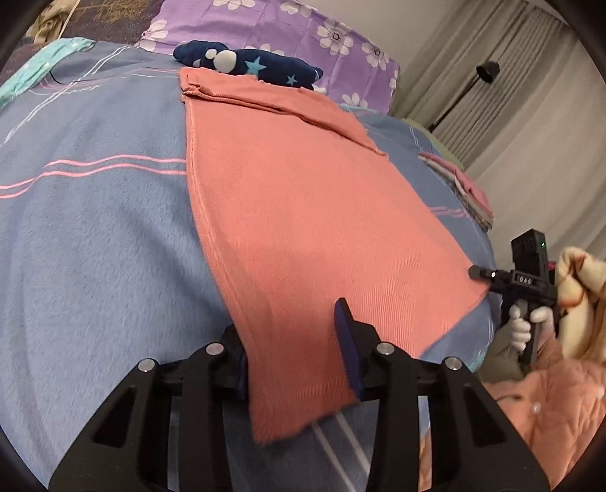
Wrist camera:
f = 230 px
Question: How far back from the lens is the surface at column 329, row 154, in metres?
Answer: About 0.277 metres

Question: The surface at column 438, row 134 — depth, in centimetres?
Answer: About 122.6 centimetres

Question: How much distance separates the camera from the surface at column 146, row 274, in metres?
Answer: About 0.093 metres

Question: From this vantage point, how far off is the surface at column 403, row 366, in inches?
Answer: About 2.6 inches

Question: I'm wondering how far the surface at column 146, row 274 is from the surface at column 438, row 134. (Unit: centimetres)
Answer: About 168.7 centimetres

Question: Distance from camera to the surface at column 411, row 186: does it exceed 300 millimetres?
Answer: Yes

